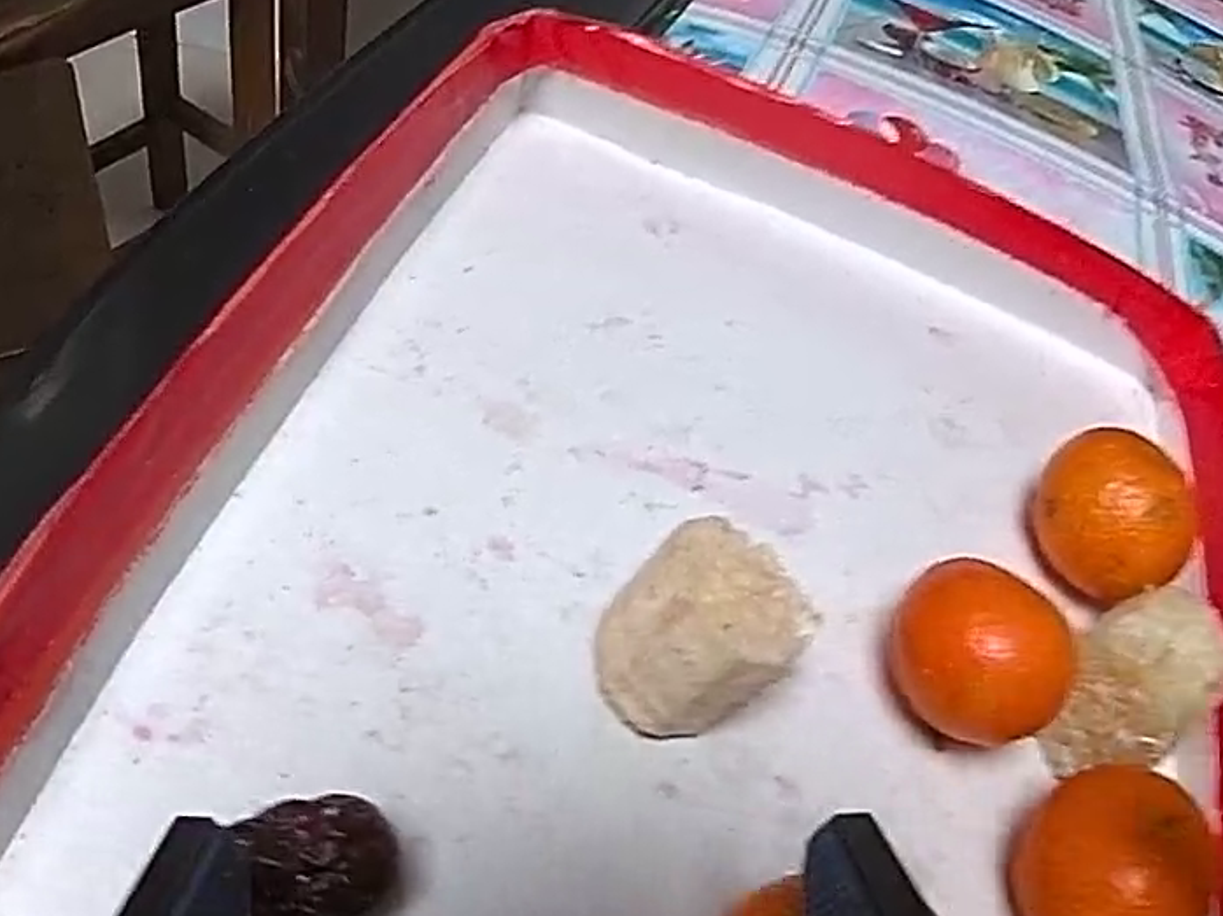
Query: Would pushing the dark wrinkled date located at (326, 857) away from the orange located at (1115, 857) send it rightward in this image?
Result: No
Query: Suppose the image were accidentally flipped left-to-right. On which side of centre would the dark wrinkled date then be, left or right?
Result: Right
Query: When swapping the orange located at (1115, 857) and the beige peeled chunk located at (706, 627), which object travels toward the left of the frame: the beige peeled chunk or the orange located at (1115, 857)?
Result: The orange
